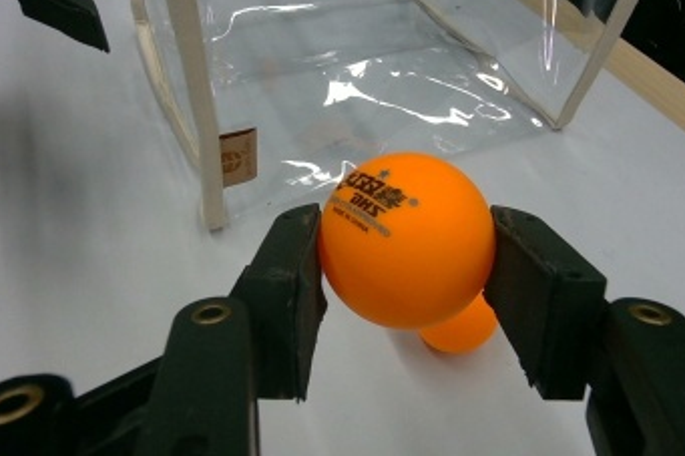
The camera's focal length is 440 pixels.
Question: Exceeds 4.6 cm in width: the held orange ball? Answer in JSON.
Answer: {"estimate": false}

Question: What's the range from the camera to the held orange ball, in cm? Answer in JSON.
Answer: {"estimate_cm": 7.0}

